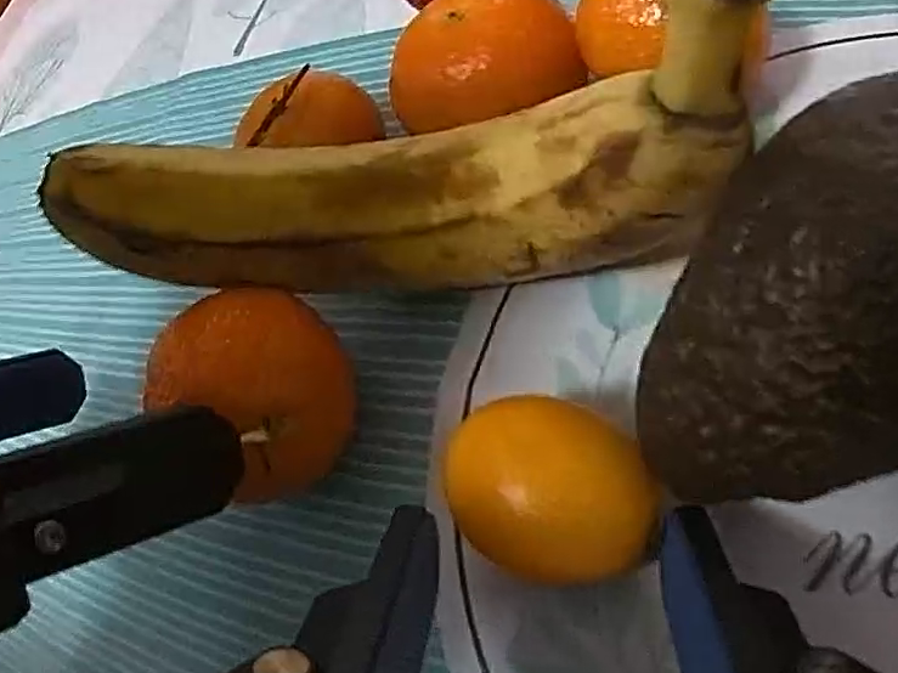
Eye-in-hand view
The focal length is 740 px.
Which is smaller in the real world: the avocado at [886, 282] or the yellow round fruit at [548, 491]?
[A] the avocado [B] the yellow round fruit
[B]
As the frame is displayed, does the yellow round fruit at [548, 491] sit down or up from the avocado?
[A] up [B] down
[B]
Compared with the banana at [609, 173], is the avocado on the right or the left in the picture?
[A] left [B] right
[B]
